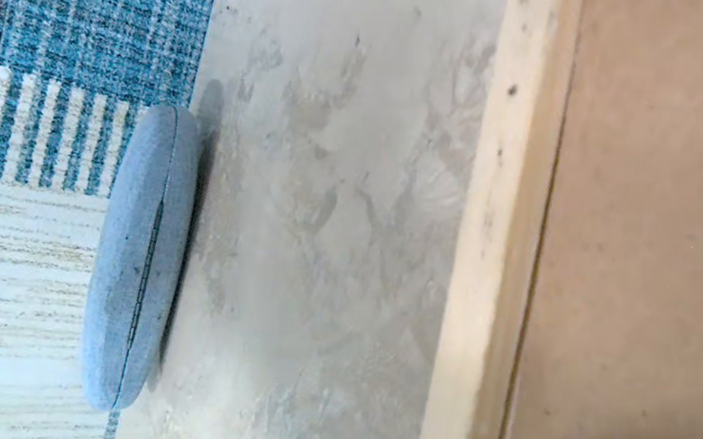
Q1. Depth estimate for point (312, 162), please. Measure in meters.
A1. About 0.232 m

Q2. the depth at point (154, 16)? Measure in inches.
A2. About 19.2 in

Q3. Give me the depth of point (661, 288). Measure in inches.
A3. About 3.2 in

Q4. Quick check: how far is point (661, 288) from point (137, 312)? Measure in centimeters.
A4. About 31.4 cm

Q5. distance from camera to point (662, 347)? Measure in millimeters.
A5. About 80 mm

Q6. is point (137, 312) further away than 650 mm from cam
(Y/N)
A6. N

